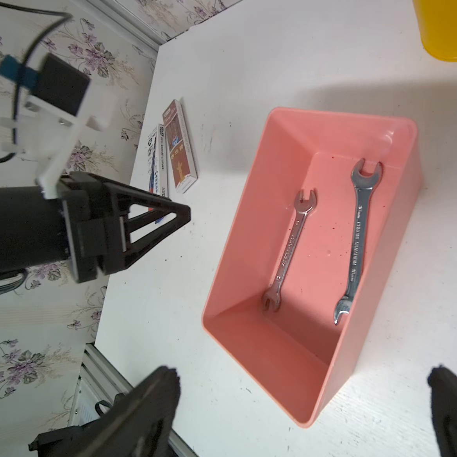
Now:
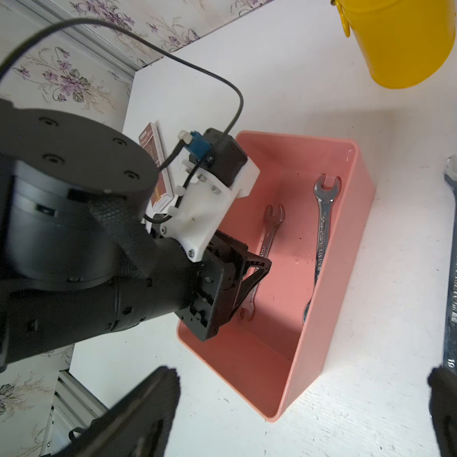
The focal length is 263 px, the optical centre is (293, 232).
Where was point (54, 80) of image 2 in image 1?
[80, 54]
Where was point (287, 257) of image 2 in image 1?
[318, 248]
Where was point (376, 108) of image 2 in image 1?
[429, 84]
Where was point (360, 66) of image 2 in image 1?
[411, 36]
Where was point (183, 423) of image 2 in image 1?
[204, 408]
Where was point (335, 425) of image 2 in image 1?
[366, 431]
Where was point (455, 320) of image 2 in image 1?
out of view
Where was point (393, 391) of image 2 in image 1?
hidden
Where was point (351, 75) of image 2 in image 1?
[400, 45]
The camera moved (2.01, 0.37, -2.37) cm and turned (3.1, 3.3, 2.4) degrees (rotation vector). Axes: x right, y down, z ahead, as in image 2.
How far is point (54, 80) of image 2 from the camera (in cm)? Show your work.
Match in image 1: (80, 54)
Lens distortion: small, but non-square pixels can throw off triangulation
Depth by eye ~ 61.3 cm
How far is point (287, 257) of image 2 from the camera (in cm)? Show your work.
Match in image 1: (318, 248)
Lens distortion: small
Without the rotation = (318, 248) rotated by (-3.1, -3.3, -2.4) degrees = (304, 262)
Parallax in x = 304 - 287 = 17 px
Pixels from centre = 304 - 293 = 11 px
Depth = (focal length * move right - pixels from centre * move ahead) / parallax = (263 * 2.01 - 11 * (-2.37)) / 17 = (528.63 - (-26.07)) / 17 = 554.7 / 17 = 32.6 cm
